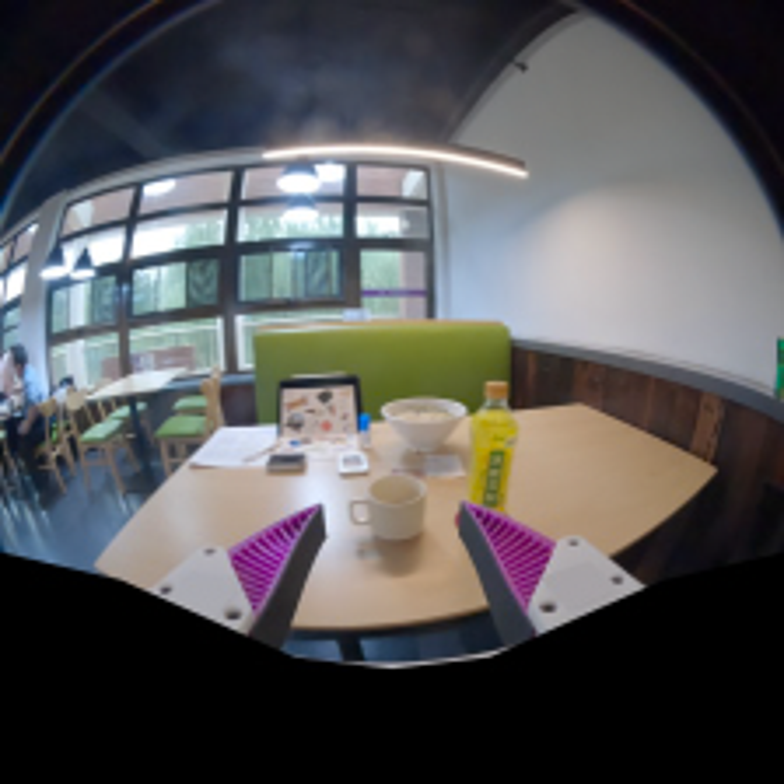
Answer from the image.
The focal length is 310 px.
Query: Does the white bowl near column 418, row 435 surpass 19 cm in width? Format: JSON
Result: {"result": false}
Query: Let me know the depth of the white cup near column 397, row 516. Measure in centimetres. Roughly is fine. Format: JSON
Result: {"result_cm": 39}
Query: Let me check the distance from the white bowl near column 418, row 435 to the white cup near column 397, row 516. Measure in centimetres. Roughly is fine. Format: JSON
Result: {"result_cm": 30}
